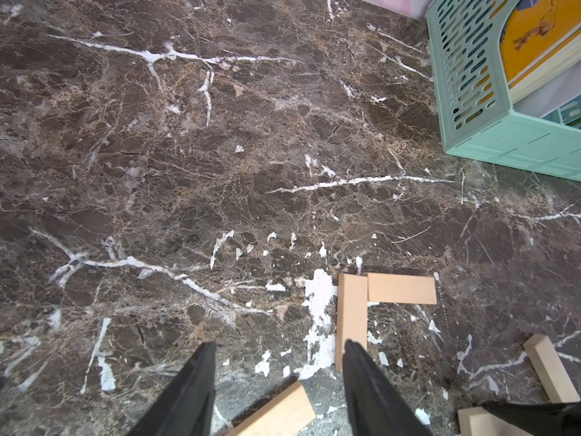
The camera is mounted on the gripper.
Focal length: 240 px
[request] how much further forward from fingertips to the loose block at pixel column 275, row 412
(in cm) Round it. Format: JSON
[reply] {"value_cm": 6}
